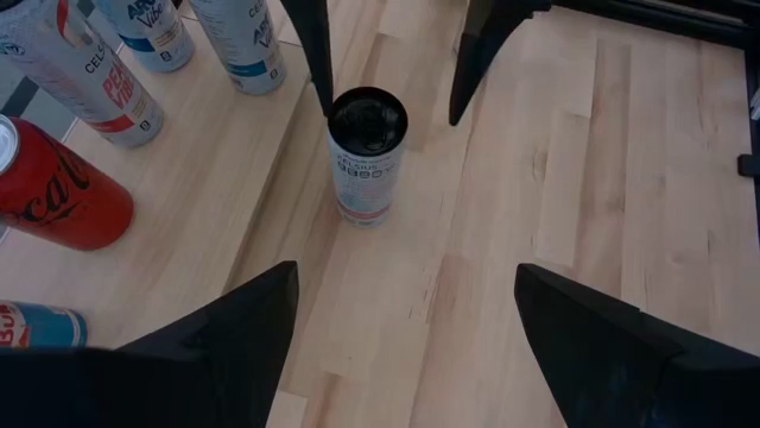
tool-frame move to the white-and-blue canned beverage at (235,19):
12.6 cm left, 9.9 cm up and 23.5 cm forward.
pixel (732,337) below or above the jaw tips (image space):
Below.
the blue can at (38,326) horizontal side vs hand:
Left.
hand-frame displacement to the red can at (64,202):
23.0 cm left, 2.4 cm down and 15.2 cm forward.
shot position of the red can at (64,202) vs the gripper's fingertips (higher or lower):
Higher.
